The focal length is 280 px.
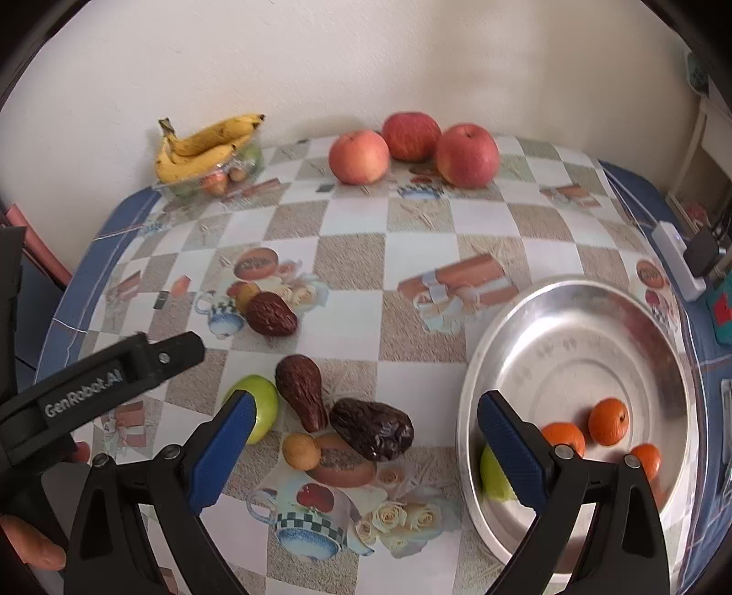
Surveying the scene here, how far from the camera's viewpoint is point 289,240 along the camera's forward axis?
0.269 m

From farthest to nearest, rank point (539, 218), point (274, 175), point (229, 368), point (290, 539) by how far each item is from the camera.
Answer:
point (274, 175)
point (539, 218)
point (229, 368)
point (290, 539)

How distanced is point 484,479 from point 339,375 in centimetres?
12.3

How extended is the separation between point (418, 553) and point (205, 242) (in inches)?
14.68

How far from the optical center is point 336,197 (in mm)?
295

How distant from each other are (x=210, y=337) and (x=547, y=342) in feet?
0.950

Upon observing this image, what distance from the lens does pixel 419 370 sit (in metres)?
0.194

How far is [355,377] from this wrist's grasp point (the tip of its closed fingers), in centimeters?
7.0

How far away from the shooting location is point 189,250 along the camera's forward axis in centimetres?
29.6

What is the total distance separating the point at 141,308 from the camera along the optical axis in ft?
0.868

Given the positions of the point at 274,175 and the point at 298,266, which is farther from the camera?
the point at 274,175

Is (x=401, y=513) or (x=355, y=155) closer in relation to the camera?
(x=401, y=513)

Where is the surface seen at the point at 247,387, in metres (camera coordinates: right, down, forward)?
(-0.078, 0.048, 0.171)

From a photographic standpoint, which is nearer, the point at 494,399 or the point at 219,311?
the point at 494,399

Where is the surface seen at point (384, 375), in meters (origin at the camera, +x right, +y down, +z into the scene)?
(0.014, 0.043, 0.196)

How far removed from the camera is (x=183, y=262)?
0.940ft

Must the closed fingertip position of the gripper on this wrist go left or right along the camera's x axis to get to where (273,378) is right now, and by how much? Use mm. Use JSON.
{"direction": "left", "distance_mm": 71}

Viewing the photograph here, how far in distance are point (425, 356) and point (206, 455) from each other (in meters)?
0.160

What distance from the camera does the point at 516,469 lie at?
7.3cm

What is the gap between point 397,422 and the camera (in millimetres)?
152

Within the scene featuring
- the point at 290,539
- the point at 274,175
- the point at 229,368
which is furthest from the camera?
the point at 274,175

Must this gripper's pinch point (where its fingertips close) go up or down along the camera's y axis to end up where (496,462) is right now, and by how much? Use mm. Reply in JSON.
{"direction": "down", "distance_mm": 47}

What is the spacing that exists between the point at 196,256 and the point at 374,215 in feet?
0.702

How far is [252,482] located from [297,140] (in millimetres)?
478

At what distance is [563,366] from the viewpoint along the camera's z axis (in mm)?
175

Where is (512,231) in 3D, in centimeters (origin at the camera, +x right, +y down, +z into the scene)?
(14.1, -8.0, 23.4)

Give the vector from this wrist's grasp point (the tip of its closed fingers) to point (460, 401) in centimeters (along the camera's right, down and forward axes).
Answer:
(5.4, 1.3, 2.0)
